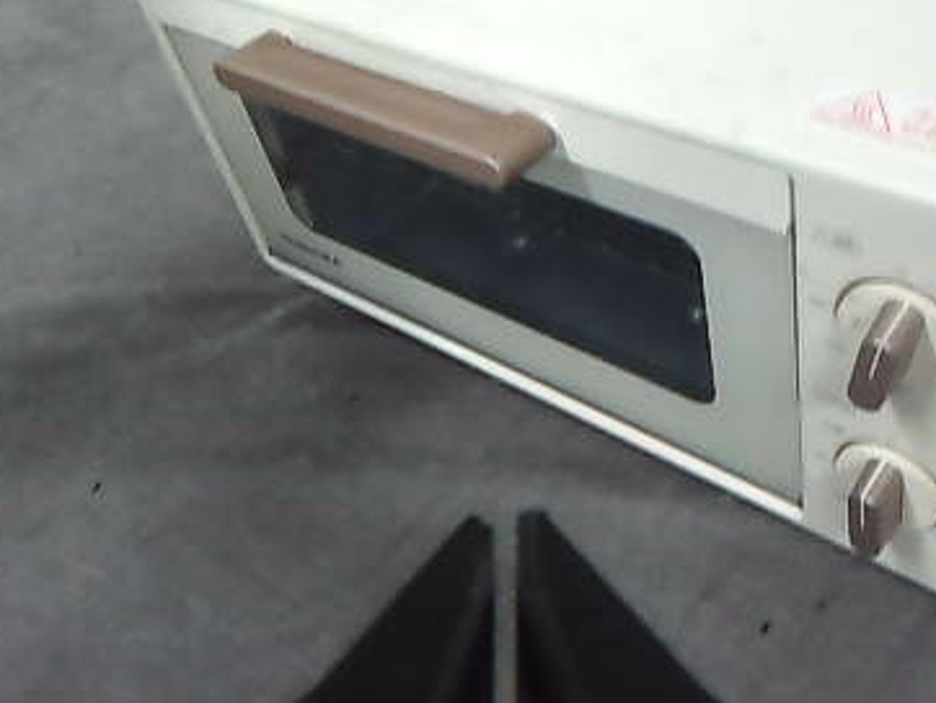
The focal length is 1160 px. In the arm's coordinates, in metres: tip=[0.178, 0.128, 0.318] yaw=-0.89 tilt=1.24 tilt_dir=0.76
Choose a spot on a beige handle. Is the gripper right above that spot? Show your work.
Beige handle: pixel (482, 146)
Spot straight below the gripper: below the picture
Offset right in the picture ≈ -0.027 m
Offset up in the picture ≈ 0.224 m
Picture right, in the arm's axes = (cos(yaw), sin(yaw)) = (cos(-0.89), sin(-0.89)) = (0.629, -0.777)
Picture up, in the arm's axes = (-sin(yaw), cos(yaw)) = (0.777, 0.629)
Move = offset right × picture right + offset up × picture up = -0.027 × (0.629, -0.777) + 0.224 × (0.777, 0.629) = (0.157, 0.162) m
Goal = tip + move = (0.178, 0.128) + (0.157, 0.162) = (0.335, 0.290) m
Distance to move = √(0.157² + 0.162²) = 0.226 m
Lined up (within 0.02 m)? 0.226 ≥ 0.02, so no
